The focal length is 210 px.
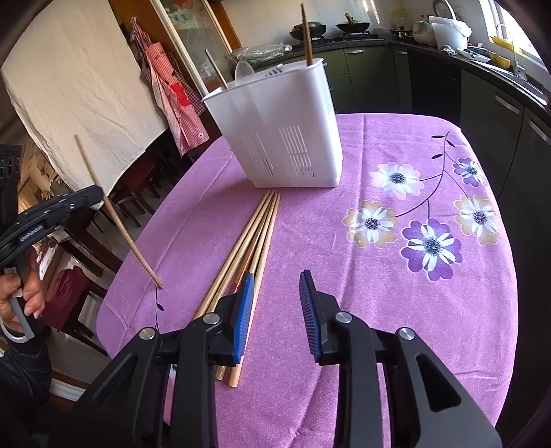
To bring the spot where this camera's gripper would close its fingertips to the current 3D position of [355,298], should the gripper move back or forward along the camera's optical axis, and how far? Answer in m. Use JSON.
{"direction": "forward", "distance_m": 0.043}

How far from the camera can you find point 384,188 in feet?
0.778

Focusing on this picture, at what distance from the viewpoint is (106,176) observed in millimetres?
759

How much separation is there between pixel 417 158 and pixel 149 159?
1962mm

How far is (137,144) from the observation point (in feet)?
2.889

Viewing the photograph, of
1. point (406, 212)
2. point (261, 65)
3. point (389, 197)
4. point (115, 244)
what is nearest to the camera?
point (406, 212)

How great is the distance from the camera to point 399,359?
0.175ft

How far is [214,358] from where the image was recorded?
0.063m

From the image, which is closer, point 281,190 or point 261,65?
point 281,190

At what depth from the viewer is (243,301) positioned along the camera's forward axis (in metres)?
0.094

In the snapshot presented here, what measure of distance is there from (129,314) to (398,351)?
34.2cm

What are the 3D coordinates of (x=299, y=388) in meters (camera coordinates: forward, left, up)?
(0.139, -0.022, -0.134)

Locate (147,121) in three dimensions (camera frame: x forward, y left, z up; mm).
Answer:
(971, 741, 621)

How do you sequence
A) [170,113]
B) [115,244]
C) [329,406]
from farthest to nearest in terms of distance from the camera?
[115,244], [170,113], [329,406]

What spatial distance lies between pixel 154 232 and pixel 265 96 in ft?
1.024

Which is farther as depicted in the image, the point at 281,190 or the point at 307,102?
the point at 281,190

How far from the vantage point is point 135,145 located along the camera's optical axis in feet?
2.884

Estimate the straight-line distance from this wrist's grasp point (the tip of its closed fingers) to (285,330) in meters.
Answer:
0.076

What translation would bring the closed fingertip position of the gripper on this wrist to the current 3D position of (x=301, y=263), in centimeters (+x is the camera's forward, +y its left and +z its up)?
(8.8, -2.8, -0.1)

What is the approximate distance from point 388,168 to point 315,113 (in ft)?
0.454

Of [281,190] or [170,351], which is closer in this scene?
[170,351]

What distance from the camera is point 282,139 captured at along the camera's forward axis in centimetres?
22.9

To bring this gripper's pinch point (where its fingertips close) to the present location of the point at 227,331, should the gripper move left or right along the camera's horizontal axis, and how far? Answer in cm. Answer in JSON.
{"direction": "left", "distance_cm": 1.9}

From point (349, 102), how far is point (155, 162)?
1777 mm

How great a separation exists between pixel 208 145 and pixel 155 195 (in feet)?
3.933

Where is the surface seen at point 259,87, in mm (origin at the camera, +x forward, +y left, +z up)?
(179, 14, 140)

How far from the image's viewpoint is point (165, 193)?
2.090 meters
